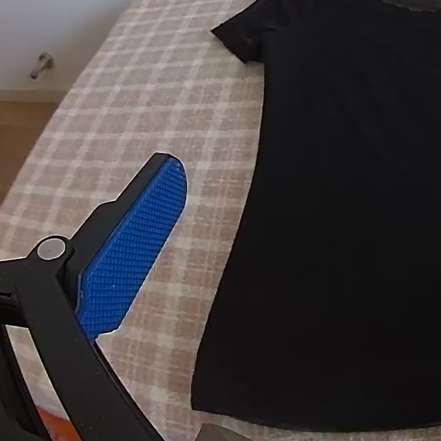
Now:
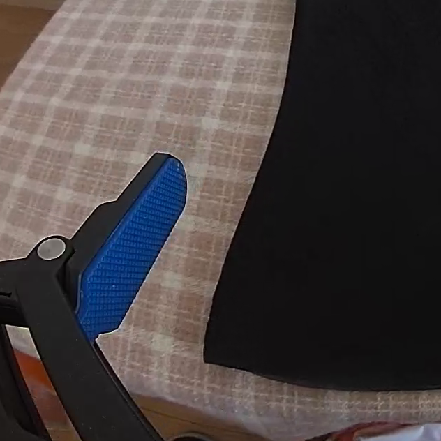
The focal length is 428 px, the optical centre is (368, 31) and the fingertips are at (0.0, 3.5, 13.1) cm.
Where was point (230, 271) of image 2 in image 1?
[212, 328]
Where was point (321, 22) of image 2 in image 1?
[290, 94]
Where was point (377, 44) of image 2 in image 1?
[342, 108]
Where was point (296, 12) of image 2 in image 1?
[265, 88]
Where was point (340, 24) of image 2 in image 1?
[306, 94]
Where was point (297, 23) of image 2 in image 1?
[266, 98]
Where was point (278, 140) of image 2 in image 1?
[253, 208]
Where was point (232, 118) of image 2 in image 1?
[212, 194]
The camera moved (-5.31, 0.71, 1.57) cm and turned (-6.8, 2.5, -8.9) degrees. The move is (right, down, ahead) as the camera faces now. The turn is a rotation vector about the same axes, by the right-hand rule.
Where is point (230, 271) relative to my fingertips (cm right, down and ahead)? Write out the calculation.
Match in image 1: (212, 328)
Lens distortion: too large to triangulate
Depth: about 20.1 cm
Right of the camera: about -7.6 cm
Down from the camera: about 13.3 cm
From the fingertips = (right, down, depth) - fingertips = (-7.6, 13.3, 20.1) - (0.0, 3.5, 13.1) = (-7.6, 9.8, 7.0) cm
Between the fingers? no
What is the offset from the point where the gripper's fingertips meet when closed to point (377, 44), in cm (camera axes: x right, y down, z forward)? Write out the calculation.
Match in image 1: (342, 108)
Lens distortion: small
Without the rotation = (342, 108) rotated by (6.8, -2.5, 8.9) degrees = (316, 51)
Parallax in x = 316 - 377 = -61 px
Pixels from centre = 316 - 368 = -52 px
Depth = (focal length * move right - pixels from centre * move ahead) / parallax = (428 * (-5.31) - (-52) * 1.57) / (-61) = (-2272.68 - (-81.64)) / (-61) = -2191.04 / (-61) = 35.9 cm
Right of the camera = (x - centre x) * depth / focal length = (377 - 368) * 35.9 / 428 = 0.8 cm
Down from the camera = (y - centre y) * depth / focal length = (44 - 31) * 35.9 / 428 = 1.1 cm
From the fingertips = (right, down, depth) - fingertips = (0.8, 1.1, 35.9) - (0.0, 3.5, 13.1) = (0.8, -2.4, 22.8) cm
Between the fingers? no
